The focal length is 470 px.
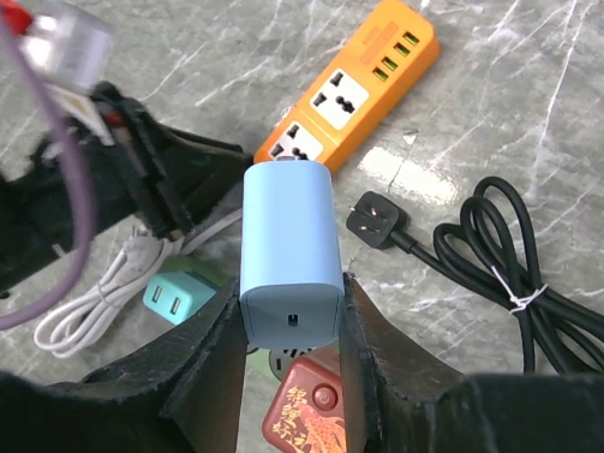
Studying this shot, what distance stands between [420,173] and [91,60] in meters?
0.229

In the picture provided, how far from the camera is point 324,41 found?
0.384 m

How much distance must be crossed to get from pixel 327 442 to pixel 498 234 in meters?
0.163

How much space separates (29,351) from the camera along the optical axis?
0.500m

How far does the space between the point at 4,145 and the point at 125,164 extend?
13.00 inches

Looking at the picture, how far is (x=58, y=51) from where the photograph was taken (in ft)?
0.820

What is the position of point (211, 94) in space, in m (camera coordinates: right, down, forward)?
(-0.081, -0.118, 0.425)

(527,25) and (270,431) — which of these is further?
(527,25)

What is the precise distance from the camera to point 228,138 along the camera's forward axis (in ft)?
1.364

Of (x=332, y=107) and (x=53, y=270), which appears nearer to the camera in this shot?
(x=332, y=107)

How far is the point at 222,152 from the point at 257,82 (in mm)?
87

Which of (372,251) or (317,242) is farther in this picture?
(372,251)

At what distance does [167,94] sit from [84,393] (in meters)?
0.420

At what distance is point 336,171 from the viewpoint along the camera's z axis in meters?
0.369

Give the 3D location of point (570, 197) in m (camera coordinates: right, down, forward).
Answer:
(0.180, -0.019, 0.310)

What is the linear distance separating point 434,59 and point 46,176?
0.894 feet

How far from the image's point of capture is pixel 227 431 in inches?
4.34

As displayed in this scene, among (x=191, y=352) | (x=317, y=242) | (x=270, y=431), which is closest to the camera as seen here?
(x=191, y=352)

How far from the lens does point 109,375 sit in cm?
7.7

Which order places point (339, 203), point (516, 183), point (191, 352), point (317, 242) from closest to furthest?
point (191, 352), point (317, 242), point (516, 183), point (339, 203)

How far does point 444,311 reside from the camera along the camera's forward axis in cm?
33.8

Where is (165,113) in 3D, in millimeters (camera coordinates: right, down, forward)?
(-128, -106, 444)

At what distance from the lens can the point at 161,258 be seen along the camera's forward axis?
1.330ft
